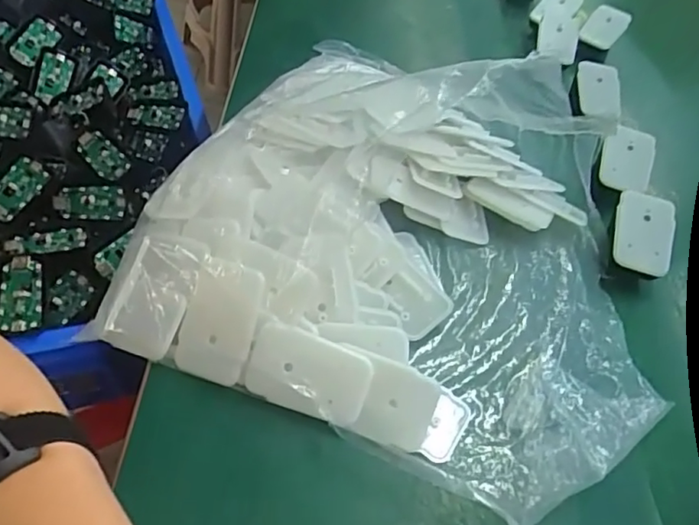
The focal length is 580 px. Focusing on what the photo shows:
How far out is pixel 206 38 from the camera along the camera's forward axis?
1.50 metres

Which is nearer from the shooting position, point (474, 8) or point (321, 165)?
point (321, 165)

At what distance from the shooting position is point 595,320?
15.73 inches

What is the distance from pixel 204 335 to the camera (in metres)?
0.34

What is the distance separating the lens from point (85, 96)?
61.2 cm

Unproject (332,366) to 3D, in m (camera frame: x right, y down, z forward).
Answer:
(-0.010, 0.058, 0.325)

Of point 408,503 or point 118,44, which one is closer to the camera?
point 408,503

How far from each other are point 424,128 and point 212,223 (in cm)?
19.1

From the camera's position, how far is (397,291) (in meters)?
0.39

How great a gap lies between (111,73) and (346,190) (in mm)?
410

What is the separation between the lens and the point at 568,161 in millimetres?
456

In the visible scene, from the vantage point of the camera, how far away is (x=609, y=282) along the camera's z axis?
1.421 feet

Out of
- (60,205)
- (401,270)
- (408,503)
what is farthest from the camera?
(60,205)

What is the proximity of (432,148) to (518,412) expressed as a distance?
0.685ft

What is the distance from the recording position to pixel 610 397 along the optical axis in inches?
13.86

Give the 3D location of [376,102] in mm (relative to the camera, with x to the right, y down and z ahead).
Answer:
(21, -123, 443)

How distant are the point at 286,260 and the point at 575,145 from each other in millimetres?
247

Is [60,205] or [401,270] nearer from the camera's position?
[401,270]

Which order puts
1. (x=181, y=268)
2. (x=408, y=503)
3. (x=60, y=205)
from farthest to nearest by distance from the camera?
1. (x=60, y=205)
2. (x=181, y=268)
3. (x=408, y=503)

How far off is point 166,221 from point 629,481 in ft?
1.06

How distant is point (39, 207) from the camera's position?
1.761 ft

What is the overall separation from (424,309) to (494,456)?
10.0 centimetres

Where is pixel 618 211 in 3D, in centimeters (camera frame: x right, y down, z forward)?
(20.5, -3.9, 44.2)
